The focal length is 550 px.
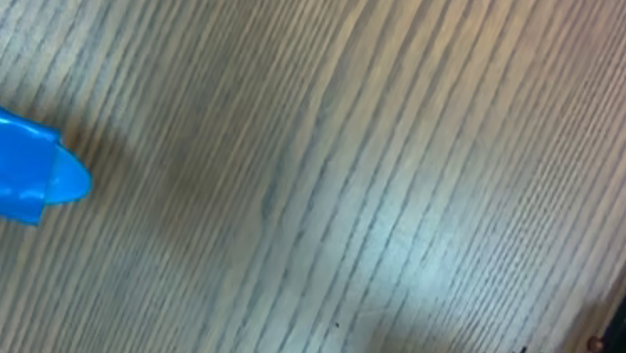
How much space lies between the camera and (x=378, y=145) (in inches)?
9.89

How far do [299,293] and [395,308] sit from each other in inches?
1.94

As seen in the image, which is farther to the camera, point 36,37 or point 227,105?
point 227,105

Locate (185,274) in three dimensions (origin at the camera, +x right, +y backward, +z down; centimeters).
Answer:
(-5.5, -22.8, 4.2)

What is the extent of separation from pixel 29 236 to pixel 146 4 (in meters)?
0.104

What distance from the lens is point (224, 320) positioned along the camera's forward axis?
0.779 ft

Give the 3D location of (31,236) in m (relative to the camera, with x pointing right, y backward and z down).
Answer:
(-0.113, -0.204, 0.024)

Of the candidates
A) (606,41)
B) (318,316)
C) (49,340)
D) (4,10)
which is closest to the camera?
(4,10)

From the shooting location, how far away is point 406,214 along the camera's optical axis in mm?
261

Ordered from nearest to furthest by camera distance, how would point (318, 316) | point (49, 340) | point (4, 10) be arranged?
point (4, 10), point (49, 340), point (318, 316)

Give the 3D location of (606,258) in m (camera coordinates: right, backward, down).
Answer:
(0.150, -0.306, 0.043)

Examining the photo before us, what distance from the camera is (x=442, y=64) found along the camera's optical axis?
256 mm

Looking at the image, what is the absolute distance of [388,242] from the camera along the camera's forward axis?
260 millimetres

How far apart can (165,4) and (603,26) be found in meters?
0.207

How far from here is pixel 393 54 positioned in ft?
0.812

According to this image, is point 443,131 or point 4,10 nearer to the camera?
point 4,10

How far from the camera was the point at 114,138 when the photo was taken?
0.691 ft

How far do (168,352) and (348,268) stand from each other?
8.9cm

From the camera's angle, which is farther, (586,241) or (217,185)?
(586,241)

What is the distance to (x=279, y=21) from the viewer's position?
0.228 meters

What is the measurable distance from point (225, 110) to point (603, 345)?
23.1 cm

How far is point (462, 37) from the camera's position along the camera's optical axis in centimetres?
25.8

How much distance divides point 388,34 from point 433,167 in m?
0.064
